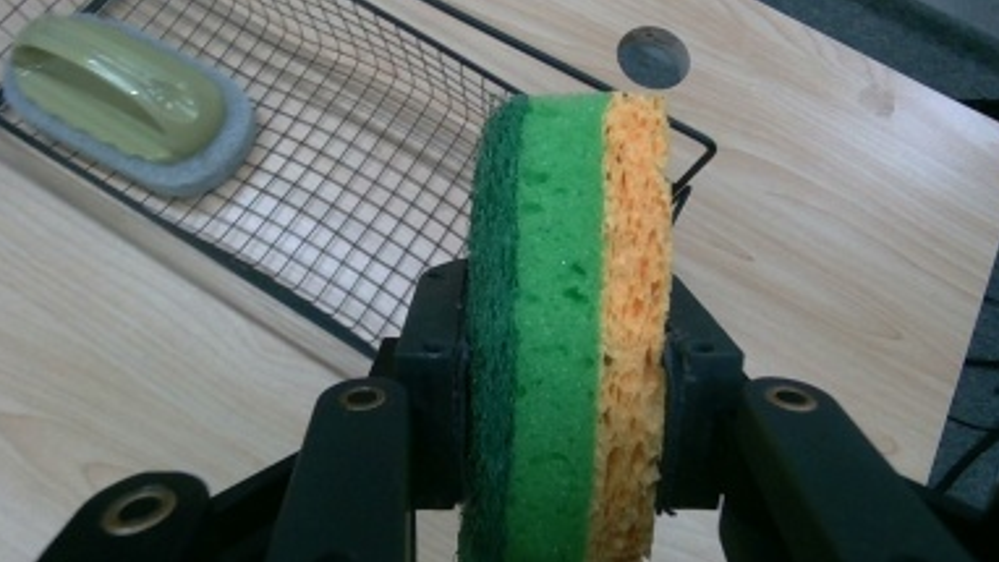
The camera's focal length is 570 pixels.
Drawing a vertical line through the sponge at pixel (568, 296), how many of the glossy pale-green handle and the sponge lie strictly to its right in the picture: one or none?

none

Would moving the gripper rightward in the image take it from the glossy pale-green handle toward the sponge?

yes

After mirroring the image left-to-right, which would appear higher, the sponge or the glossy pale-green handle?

the glossy pale-green handle

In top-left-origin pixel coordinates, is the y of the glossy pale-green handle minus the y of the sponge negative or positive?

negative

